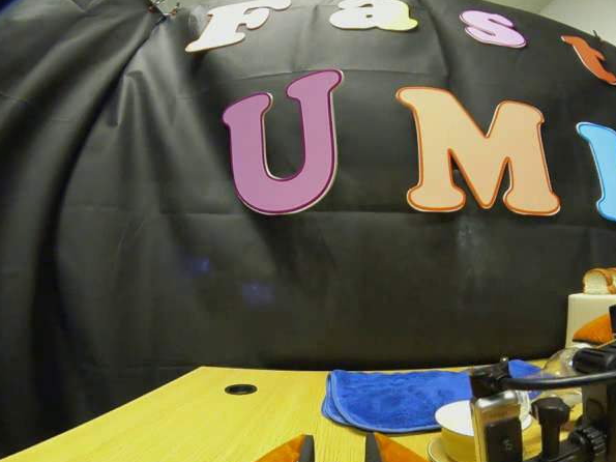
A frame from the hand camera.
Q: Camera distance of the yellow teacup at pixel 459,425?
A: 20.3 centimetres
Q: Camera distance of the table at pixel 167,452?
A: 23.7 centimetres
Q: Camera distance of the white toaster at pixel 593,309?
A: 40.5 centimetres
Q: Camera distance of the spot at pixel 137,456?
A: 21.8 centimetres
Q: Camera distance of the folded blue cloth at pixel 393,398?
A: 34.3 centimetres
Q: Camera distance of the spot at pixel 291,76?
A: 70.0 centimetres
